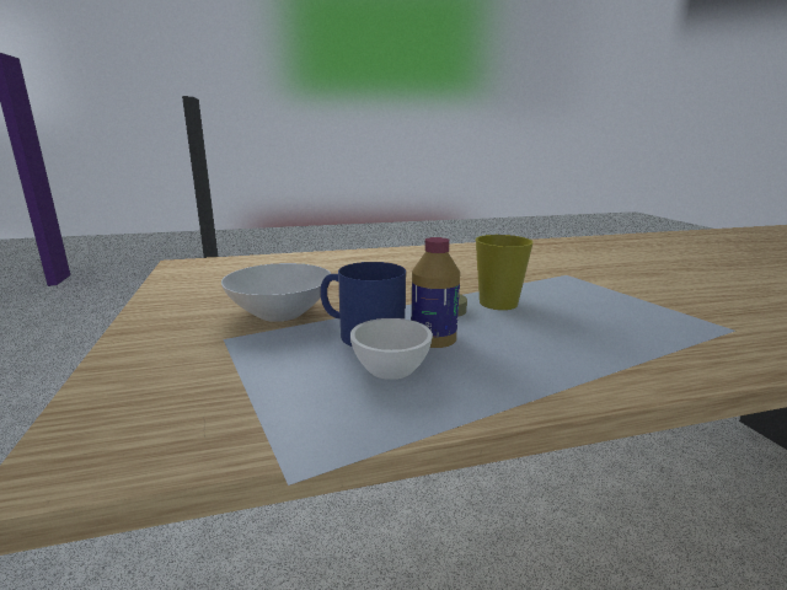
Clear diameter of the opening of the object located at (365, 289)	8 cm
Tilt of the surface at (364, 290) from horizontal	90 degrees
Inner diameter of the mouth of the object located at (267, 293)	15 cm
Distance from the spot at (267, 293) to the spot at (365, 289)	24 cm
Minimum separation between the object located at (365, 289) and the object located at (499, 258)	15 cm
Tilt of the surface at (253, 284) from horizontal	52 degrees
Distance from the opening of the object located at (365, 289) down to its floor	9 cm
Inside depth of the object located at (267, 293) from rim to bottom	5 cm
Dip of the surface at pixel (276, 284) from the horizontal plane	48 degrees
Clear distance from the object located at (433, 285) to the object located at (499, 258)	10 cm
